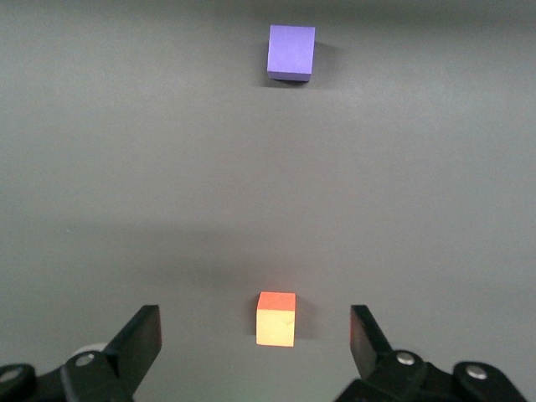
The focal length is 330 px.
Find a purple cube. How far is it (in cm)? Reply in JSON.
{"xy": [291, 45], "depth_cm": 44.2}
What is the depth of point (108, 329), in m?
0.600
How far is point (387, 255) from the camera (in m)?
0.536
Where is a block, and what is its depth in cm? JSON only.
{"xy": [276, 307], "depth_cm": 51.6}
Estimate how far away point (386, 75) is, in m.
0.487
